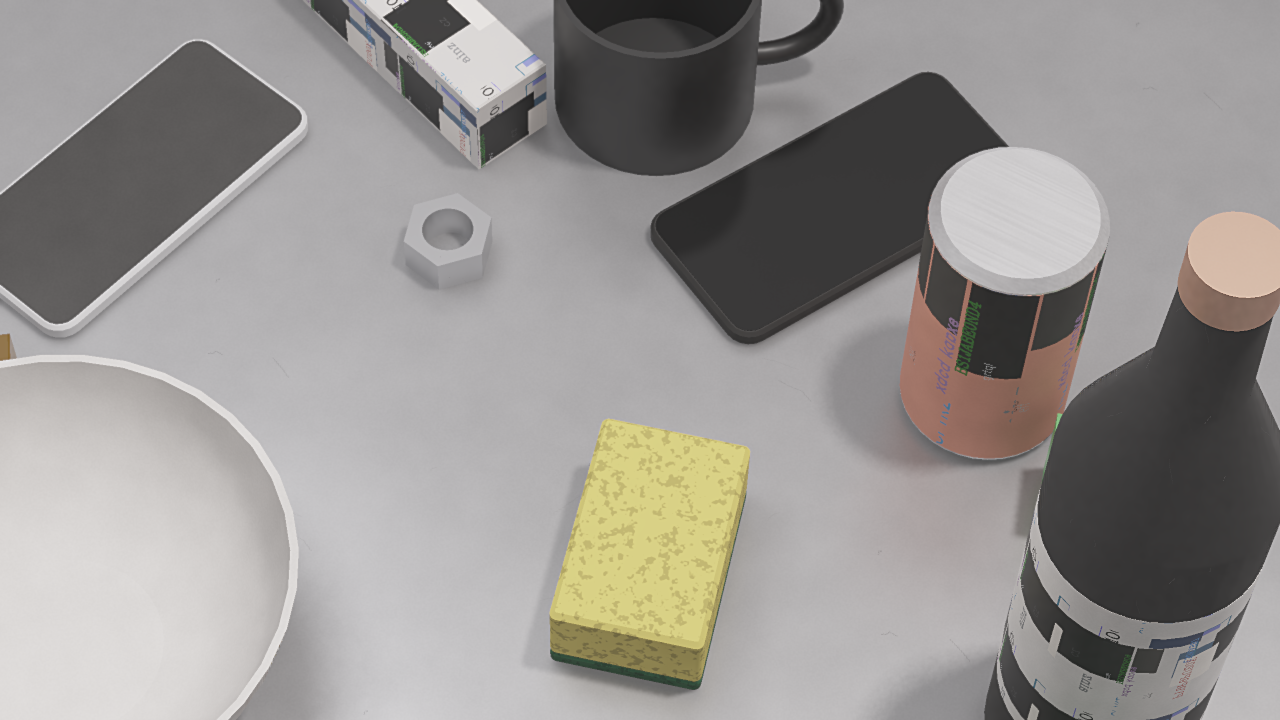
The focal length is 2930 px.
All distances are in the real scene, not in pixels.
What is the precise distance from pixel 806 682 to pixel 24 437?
309mm

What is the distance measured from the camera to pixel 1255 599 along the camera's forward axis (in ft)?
3.660

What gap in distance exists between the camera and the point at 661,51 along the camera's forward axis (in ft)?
4.105

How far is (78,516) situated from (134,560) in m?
0.028

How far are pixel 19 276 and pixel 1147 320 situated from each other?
0.454 metres

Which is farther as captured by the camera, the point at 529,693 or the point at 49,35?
the point at 49,35

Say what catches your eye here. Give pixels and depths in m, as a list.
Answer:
- bottle [1154, 507]: 0.899 m
- sponge [649, 554]: 1.081 m

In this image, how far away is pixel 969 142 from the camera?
1.222 metres

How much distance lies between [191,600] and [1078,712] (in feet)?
1.096

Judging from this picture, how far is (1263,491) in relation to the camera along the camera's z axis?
90.6 cm

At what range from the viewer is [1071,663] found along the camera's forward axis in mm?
979

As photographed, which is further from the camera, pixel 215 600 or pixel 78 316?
pixel 78 316

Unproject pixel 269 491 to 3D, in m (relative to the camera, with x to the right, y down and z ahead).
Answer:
(-0.135, 0.048, 1.070)

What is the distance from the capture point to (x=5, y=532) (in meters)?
1.112

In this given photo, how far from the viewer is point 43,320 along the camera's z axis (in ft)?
3.824

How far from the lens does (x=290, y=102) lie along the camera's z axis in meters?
1.228

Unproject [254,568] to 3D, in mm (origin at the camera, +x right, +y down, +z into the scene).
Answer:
(-142, 77, 1082)

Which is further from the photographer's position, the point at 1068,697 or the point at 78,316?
the point at 78,316
